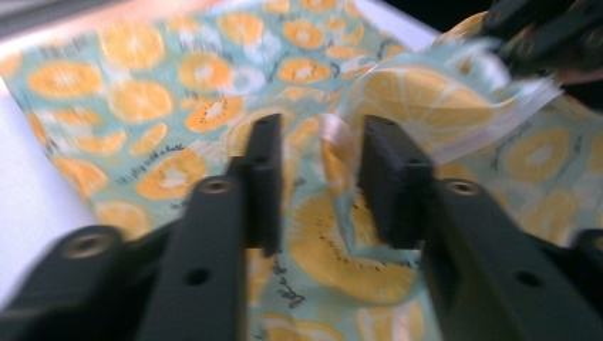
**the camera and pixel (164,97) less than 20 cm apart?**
No.

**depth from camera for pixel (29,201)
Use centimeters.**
Around 20.7 cm.

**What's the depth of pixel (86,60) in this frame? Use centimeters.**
Around 25.2 cm.

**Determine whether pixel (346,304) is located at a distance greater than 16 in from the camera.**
No.

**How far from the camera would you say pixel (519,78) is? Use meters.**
Around 0.148 m.

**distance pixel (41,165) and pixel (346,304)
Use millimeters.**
Around 235 mm.

